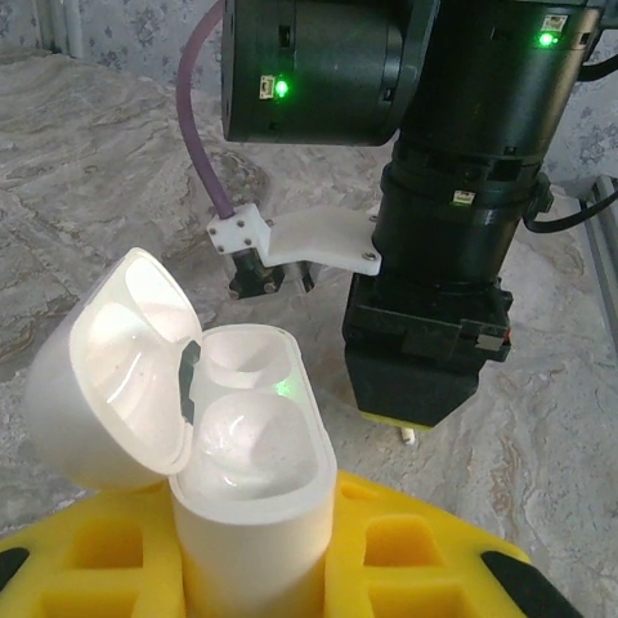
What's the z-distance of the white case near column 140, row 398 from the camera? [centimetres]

Roughly 6.5cm.

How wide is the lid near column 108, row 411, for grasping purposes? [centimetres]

2.2cm or so.

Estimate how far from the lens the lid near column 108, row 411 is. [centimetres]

5.8cm from the camera.

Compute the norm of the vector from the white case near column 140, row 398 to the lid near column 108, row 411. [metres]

Around 0.007m, point to point.

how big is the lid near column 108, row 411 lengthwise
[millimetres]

34mm, roughly.

